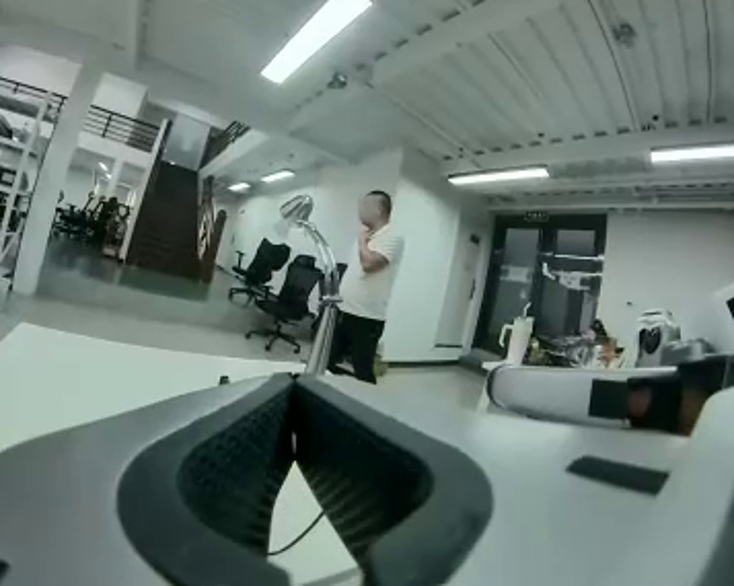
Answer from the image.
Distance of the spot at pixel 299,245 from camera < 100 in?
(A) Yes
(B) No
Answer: (B) No
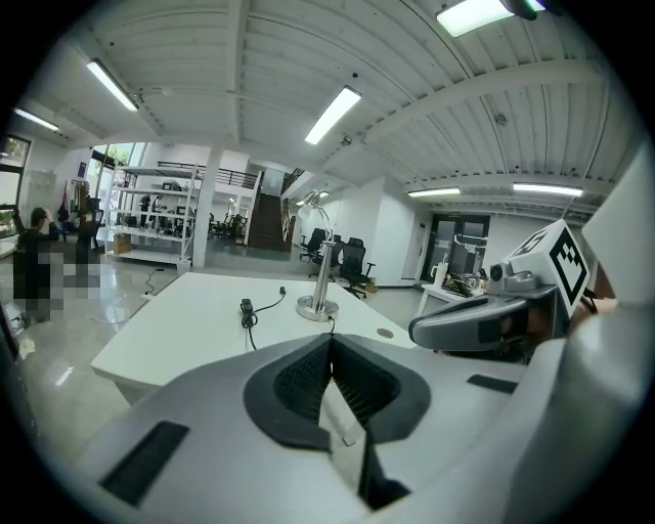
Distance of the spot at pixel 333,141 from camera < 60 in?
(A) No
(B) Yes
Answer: (A) No
